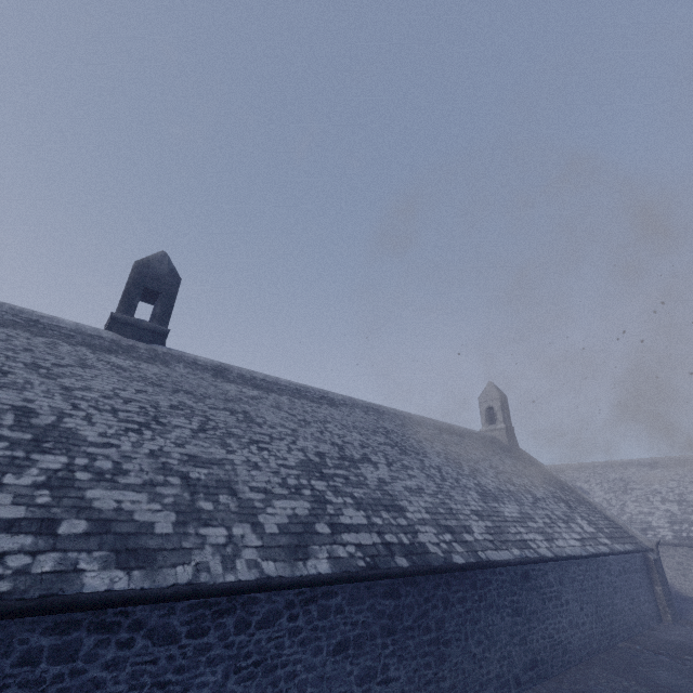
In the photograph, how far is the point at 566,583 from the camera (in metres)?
11.8

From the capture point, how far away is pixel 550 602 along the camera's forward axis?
10.8 m

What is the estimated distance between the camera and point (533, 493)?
16516mm

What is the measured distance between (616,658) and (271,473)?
1291 centimetres

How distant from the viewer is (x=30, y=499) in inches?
204

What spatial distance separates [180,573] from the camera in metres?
5.20

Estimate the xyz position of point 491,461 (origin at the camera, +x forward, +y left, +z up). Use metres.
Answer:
(17.92, -7.48, -5.96)

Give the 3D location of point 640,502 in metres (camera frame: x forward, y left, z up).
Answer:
(26.55, -22.52, -11.99)

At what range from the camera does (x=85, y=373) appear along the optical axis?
902cm

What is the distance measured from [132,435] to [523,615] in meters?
11.5

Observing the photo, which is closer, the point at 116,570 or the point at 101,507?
the point at 116,570

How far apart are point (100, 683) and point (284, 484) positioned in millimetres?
4448

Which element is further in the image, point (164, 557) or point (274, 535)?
point (274, 535)

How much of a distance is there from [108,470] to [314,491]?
14.7ft

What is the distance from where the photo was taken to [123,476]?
6398 millimetres

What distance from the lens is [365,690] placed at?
20.9 ft

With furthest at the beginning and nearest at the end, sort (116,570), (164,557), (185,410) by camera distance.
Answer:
(185,410)
(164,557)
(116,570)

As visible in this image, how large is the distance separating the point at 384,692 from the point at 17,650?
6.04 metres

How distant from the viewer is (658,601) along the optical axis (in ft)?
52.4

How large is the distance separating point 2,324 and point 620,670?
2024cm

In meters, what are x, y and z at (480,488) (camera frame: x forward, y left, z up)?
(13.88, -5.35, -5.70)

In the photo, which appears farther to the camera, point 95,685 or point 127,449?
point 127,449

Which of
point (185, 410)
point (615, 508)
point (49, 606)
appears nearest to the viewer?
point (49, 606)
